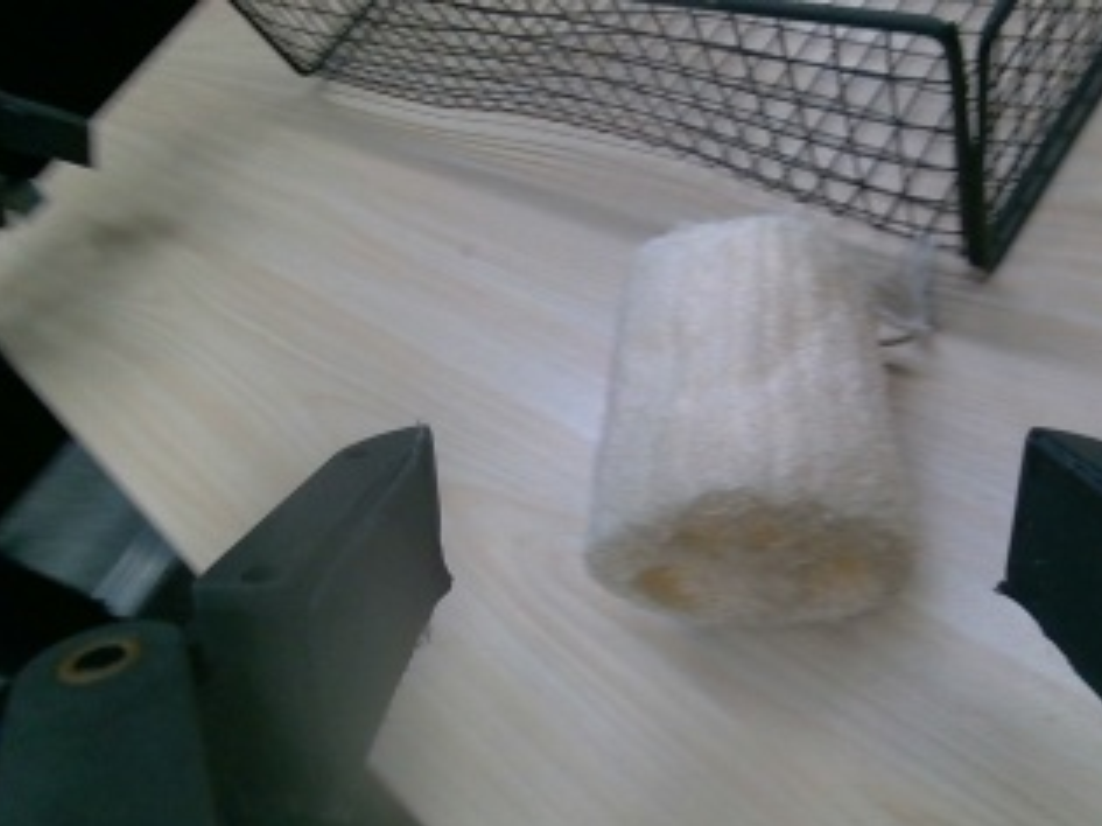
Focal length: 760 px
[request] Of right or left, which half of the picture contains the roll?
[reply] Right.
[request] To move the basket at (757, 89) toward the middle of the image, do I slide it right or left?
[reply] Left.
